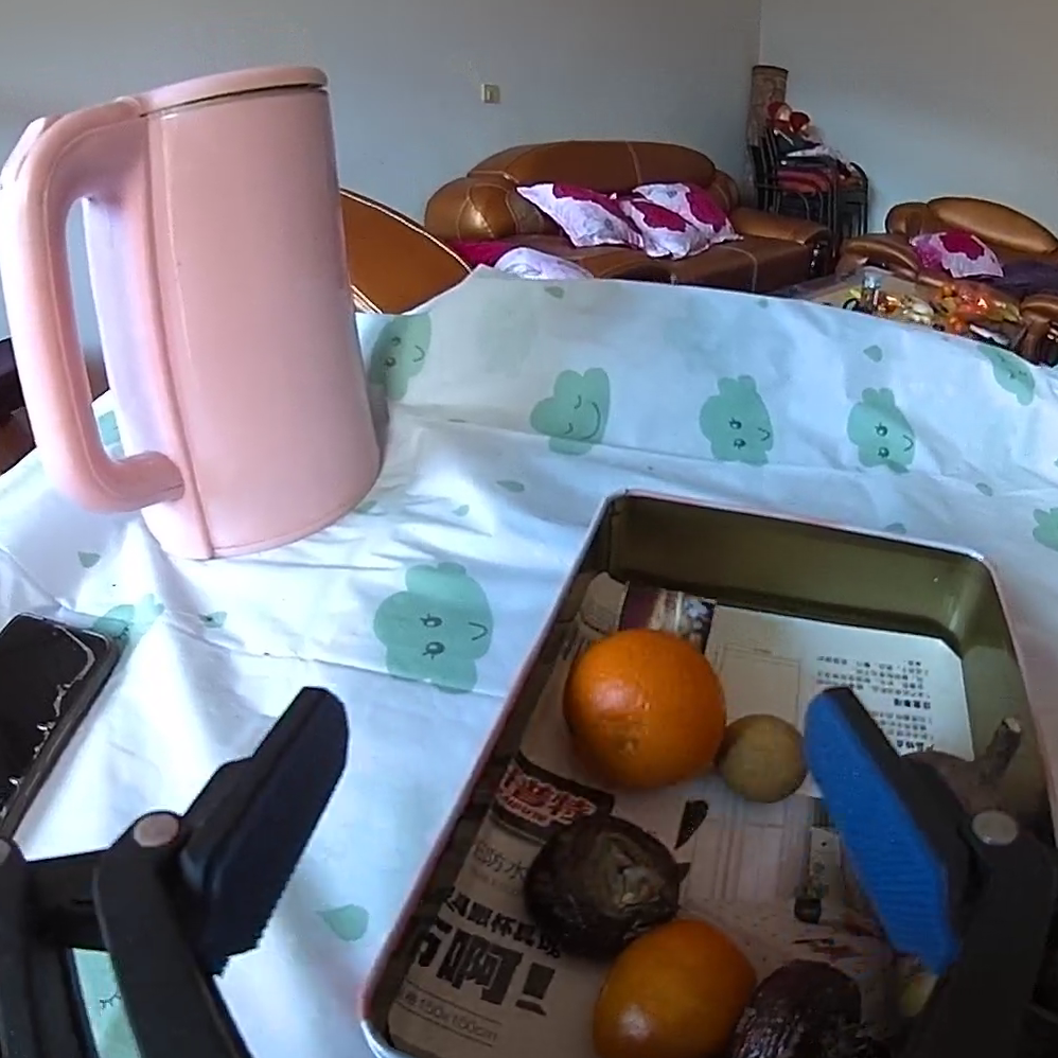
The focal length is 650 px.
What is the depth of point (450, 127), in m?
2.349
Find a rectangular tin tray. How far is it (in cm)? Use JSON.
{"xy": [804, 526], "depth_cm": 22.5}
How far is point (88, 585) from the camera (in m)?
0.249
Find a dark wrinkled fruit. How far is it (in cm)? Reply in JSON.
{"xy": [605, 882], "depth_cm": 13.5}
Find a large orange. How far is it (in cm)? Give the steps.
Location: (646, 706)
Endpoints: (570, 732), (720, 682)
Span in pixels = √((720 - 570)² + (732 - 682)²) = 158 px
Actual span ≈ 4.5 cm
Distance from the camera = focal length × actual span / span in pixels = 650 × 4.5 / 158 = 18.5 cm
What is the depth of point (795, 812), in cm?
17.3
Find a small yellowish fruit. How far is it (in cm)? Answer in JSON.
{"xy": [760, 758], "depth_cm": 16.8}
